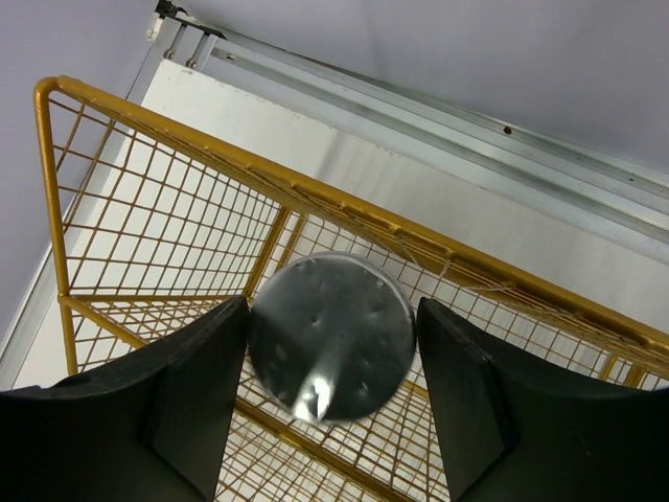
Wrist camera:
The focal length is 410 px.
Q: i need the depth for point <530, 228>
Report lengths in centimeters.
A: 30.4 cm
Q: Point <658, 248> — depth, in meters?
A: 0.292 m
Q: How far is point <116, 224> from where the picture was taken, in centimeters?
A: 39.7 cm
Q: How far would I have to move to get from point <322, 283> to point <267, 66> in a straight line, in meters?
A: 0.325 m
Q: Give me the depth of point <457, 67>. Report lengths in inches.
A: 11.9 in
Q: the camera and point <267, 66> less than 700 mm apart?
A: yes
